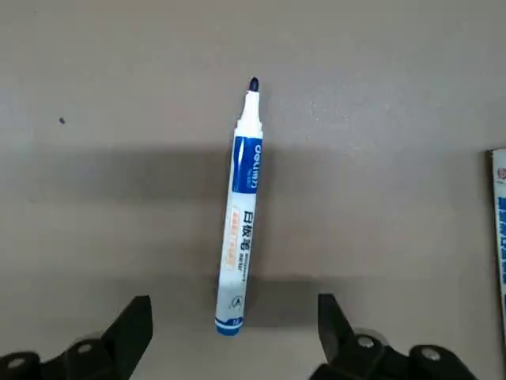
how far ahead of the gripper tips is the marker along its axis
That'd be 0.008 m.
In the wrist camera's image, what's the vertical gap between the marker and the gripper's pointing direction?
You need 0.042 m up.
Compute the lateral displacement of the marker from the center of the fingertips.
0.002 m right to line up with the marker.
